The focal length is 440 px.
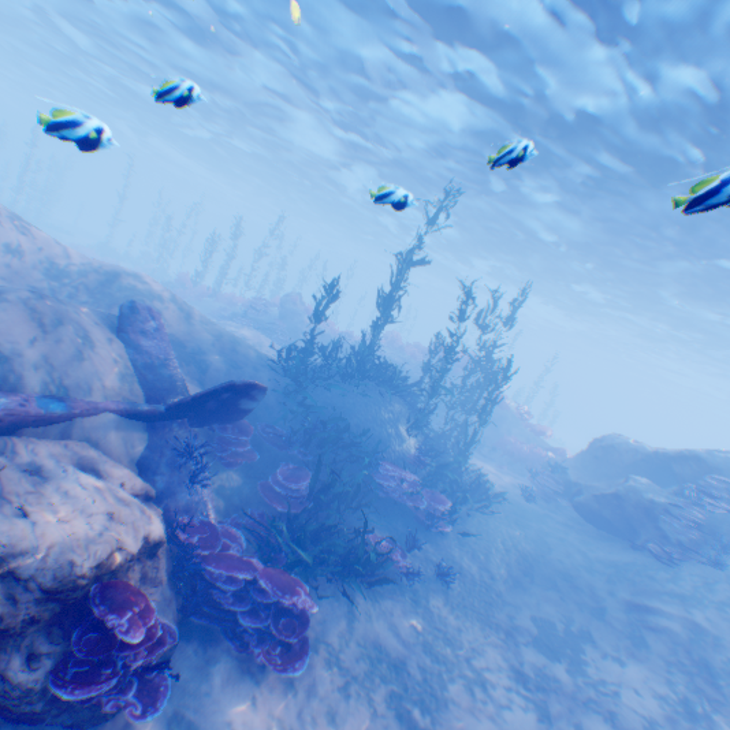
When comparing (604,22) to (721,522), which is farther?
(721,522)

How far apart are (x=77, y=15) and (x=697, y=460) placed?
35.2 m

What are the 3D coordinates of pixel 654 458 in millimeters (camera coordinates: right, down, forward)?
(10311, 3347, 15832)

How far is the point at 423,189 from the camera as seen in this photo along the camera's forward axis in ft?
89.3

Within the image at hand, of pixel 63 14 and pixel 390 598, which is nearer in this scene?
pixel 390 598

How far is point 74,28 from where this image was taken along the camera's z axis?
82.3ft

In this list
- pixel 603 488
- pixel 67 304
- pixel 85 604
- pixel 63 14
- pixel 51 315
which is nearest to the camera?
pixel 85 604

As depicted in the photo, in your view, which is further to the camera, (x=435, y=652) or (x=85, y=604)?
(x=435, y=652)

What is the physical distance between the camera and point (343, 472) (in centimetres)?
1090

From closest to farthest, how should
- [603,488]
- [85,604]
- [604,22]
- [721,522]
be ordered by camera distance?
[85,604] → [604,22] → [721,522] → [603,488]

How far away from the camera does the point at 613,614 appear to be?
10.2 meters

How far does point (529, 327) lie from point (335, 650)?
66976 millimetres

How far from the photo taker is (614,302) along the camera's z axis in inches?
1351

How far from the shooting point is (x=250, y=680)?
6350 millimetres

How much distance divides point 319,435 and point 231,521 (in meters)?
3.73

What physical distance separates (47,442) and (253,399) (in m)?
3.65

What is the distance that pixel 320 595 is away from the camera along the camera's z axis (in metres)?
8.10

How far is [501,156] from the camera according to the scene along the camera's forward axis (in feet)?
14.0

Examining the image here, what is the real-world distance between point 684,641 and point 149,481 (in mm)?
11452

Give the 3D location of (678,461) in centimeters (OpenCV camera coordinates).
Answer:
(1039, 320, 1471)

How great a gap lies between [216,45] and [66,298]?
53.8 feet

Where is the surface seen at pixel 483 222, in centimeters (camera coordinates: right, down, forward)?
(764, -929, 2856)

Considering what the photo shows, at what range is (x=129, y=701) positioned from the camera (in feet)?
15.4
